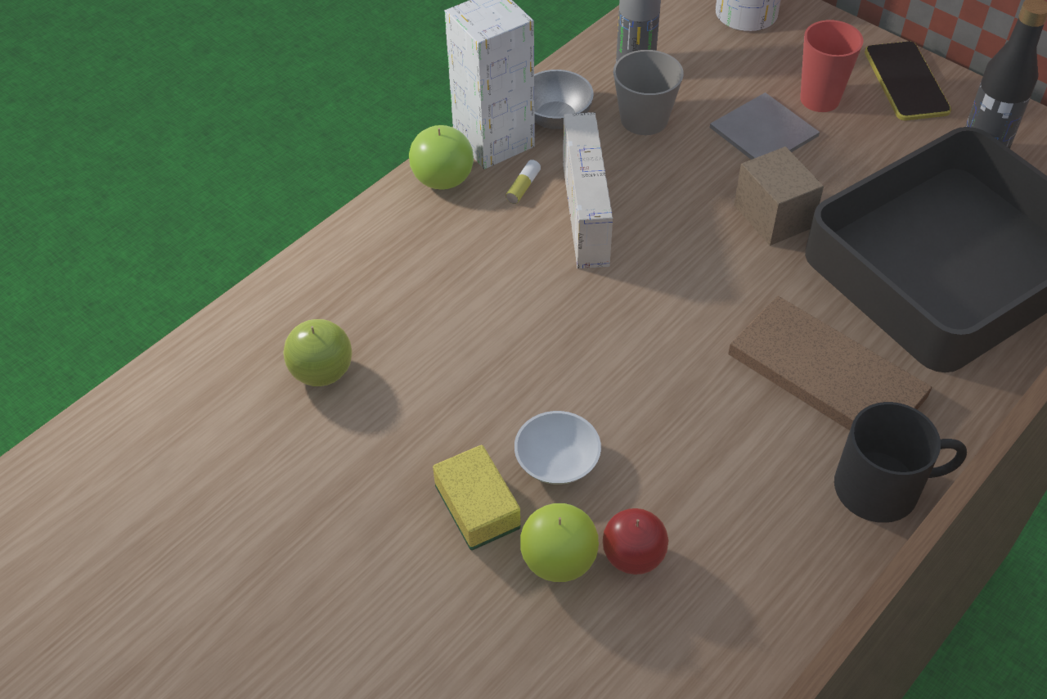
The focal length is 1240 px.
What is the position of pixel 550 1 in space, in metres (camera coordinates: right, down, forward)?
(0.074, -0.936, 3.328)

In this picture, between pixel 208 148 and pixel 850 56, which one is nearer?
pixel 850 56

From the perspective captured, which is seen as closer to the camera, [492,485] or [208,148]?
[492,485]

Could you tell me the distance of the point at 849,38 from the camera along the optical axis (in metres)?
1.598

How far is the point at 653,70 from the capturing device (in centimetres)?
161.3

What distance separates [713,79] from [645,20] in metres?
0.140

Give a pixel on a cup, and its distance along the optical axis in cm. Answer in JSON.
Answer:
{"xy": [646, 79], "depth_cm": 162.4}

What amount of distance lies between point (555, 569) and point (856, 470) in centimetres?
31.2

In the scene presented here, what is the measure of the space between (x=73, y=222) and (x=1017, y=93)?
6.950 feet

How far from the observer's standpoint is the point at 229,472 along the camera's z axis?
1.296m

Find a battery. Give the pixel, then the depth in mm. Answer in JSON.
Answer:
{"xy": [523, 182], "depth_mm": 1536}

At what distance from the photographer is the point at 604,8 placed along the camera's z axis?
330.5 cm

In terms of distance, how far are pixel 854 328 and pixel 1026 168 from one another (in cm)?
30.2

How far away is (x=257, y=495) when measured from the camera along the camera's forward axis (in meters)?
1.278

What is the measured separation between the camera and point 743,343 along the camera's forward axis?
137.0cm

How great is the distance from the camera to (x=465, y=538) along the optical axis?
1.232 m

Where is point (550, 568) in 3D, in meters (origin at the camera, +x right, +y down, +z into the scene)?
(0.026, 0.207, 1.169)

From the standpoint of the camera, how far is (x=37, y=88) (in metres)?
3.126

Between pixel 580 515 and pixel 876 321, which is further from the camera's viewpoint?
pixel 876 321
